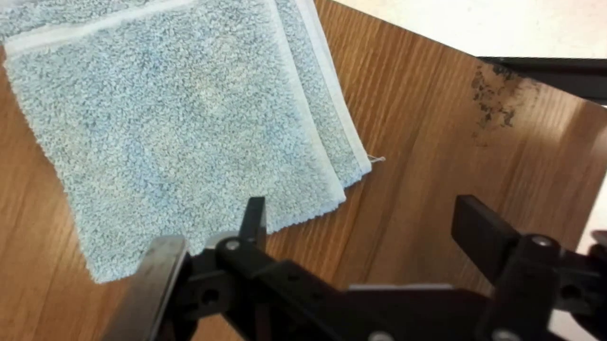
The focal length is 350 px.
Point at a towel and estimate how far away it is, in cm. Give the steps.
Position in the image: (186, 122)
Edges: (44, 152), (327, 50)
Span in the image = √((327 − 44)² + (152 − 50)²) = 301 px
Physical span ≈ 18.1 cm
Distance from the camera = focal length × physical span / span in the image = 350 × 18.1 / 301 = 21.0 cm
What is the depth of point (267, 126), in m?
0.22
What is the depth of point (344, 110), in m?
0.23
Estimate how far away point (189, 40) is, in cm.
20.8
